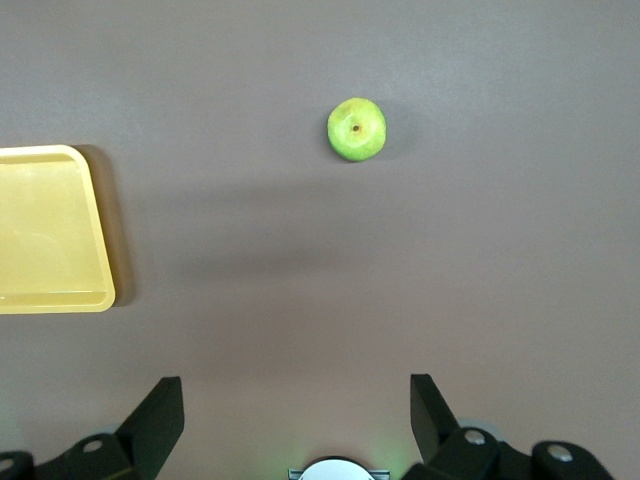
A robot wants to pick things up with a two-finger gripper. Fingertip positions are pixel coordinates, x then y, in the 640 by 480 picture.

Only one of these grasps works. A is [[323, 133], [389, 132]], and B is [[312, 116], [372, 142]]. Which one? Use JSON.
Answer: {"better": "A", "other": "finger_hits_object"}

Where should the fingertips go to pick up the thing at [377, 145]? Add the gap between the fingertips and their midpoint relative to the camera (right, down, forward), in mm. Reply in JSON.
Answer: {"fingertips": [[332, 154], [382, 104]], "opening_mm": 90, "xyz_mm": [46, -146, 508]}

